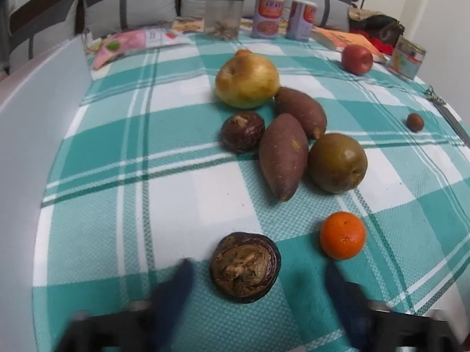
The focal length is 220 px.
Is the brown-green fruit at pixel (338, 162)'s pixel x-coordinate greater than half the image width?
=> Yes
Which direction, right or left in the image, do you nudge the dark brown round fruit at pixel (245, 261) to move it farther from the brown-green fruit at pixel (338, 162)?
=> Left
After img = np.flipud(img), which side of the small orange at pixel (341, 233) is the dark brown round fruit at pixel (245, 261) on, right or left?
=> Left
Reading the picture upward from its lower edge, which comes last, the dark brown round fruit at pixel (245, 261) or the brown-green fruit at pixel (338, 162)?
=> The brown-green fruit
